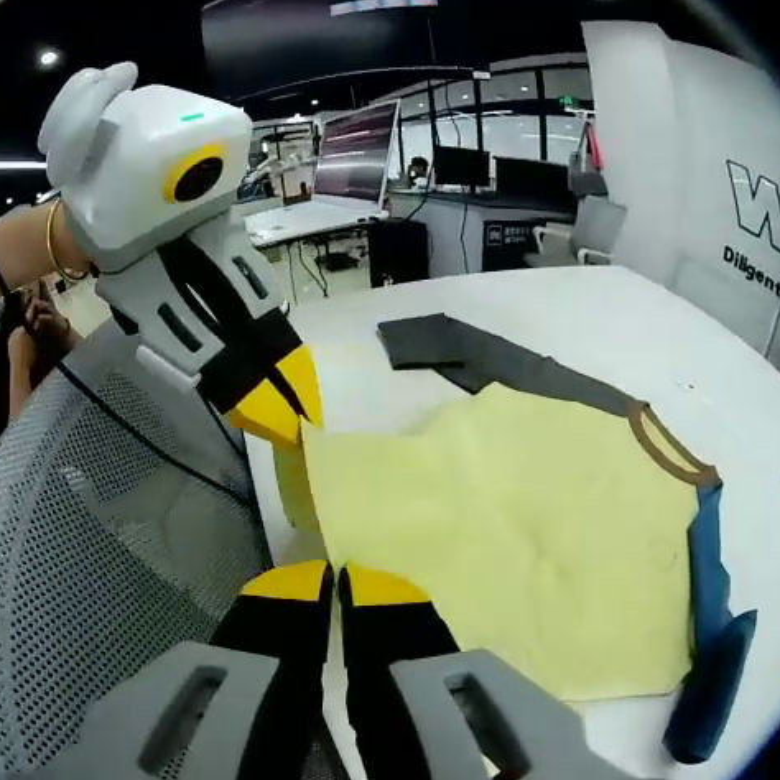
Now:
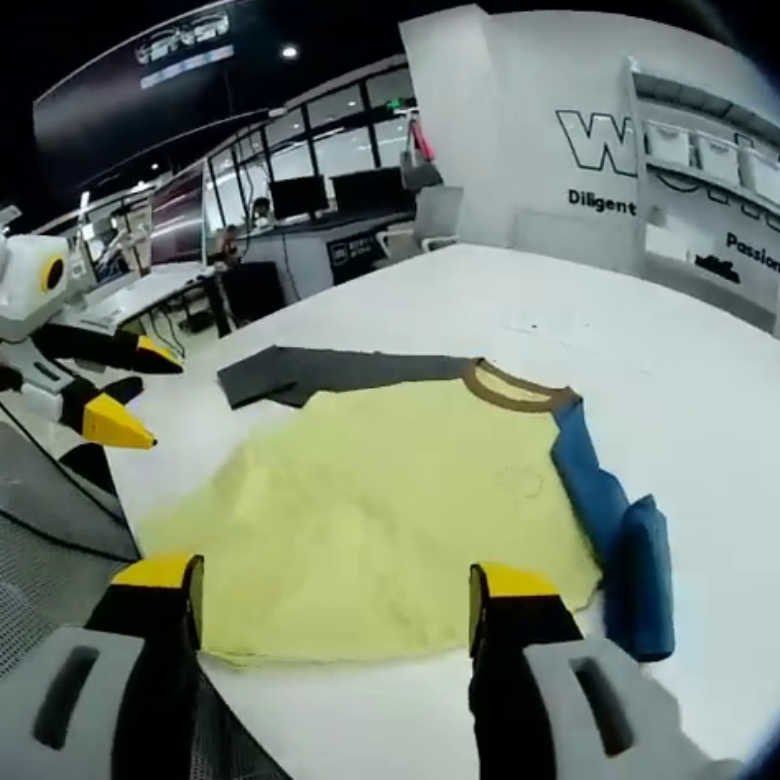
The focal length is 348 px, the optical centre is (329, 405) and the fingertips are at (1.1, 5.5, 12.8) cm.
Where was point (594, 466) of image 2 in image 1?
[717, 559]
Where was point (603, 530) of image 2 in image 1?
[708, 627]
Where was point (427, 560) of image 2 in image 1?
[564, 601]
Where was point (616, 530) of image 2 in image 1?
[719, 632]
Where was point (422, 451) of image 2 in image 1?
[585, 486]
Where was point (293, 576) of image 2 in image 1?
[439, 583]
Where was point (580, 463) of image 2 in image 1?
[707, 550]
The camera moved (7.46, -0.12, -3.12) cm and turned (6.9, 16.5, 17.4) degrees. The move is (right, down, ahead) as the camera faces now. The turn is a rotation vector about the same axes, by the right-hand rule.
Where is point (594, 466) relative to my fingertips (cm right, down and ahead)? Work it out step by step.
Same point in image 1: (717, 559)
Lens distortion: too large to triangulate
Depth ≈ 23.4 cm
Right of the camera ≈ 23.0 cm
Down from the camera ≈ 5.3 cm
Offset = (right, down, depth) − fingertips = (23.0, 5.3, 23.4) − (1.1, 5.5, 12.8) = (21.9, -0.2, 10.6) cm
Between the fingers? no
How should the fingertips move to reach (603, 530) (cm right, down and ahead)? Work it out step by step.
Same point in image 1: (708, 627)
Lens distortion: too large to triangulate
Depth ≈ 18.2 cm
Right of the camera ≈ 19.8 cm
Down from the camera ≈ 9.1 cm
Offset = (right, down, depth) − fingertips = (19.8, 9.1, 18.2) − (1.1, 5.5, 12.8) = (18.7, 3.6, 5.4) cm
Between the fingers? no
